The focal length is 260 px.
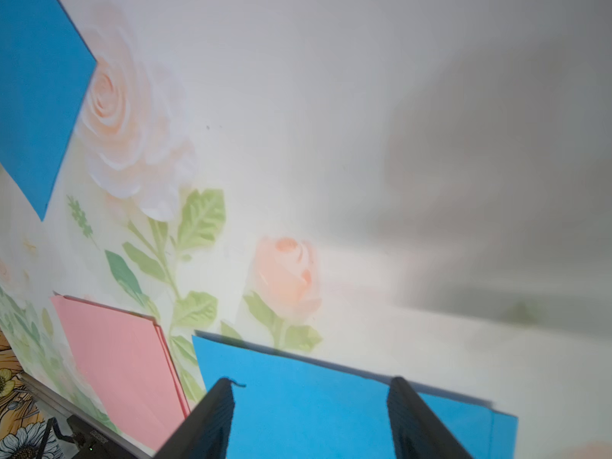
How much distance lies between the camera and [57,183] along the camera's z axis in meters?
0.214

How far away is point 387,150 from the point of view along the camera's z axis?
0.097 meters

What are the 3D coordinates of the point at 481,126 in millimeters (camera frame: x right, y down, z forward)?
(57, -31, 83)

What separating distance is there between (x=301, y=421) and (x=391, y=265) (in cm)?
12.9

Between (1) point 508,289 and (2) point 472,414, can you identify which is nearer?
(1) point 508,289

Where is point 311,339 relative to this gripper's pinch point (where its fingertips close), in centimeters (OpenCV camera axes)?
(0.0, 0.4, 5.1)

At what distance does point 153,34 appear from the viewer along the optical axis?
12.8 cm

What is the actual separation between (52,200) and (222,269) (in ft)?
0.616

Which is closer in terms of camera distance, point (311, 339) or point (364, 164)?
point (364, 164)

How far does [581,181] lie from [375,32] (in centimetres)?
7.7

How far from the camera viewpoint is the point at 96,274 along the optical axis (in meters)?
0.236

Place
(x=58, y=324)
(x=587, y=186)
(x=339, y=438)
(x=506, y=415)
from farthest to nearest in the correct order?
(x=58, y=324) > (x=339, y=438) > (x=506, y=415) > (x=587, y=186)

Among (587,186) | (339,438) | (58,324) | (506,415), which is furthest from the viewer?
(58,324)

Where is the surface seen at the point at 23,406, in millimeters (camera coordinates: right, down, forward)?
(-606, 353, 550)

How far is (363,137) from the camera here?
0.326 feet

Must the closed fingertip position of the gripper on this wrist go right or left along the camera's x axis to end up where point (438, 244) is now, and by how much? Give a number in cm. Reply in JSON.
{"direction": "right", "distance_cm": 4.9}

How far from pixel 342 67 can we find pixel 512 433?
15.9 centimetres

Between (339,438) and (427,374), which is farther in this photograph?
(339,438)

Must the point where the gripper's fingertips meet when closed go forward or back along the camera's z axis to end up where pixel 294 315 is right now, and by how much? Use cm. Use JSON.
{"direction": "forward", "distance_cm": 5.1}

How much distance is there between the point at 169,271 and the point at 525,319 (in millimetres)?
201

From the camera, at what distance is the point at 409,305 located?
11.2cm

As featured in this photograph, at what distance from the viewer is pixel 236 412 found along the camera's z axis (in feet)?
0.669

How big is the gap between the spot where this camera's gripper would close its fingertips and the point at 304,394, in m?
0.081

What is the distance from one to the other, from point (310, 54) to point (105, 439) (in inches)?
21.84

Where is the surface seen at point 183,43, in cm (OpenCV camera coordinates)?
(-5.6, -7.9, 12.2)

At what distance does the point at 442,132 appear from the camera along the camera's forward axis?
8.8 centimetres

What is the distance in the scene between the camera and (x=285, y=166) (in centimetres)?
11.8
